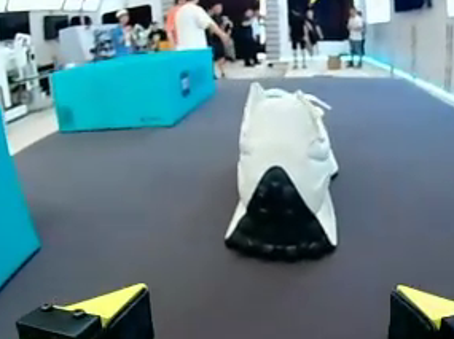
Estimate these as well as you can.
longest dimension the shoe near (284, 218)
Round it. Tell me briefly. The physical length of the shoe near (284, 218) comes to roughly 0.13 m.
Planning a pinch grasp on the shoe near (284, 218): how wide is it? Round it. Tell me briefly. The span of the shoe near (284, 218) from edge to edge is 0.07 m.
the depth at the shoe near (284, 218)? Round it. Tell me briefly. The shoe near (284, 218) is at a depth of 0.24 m.
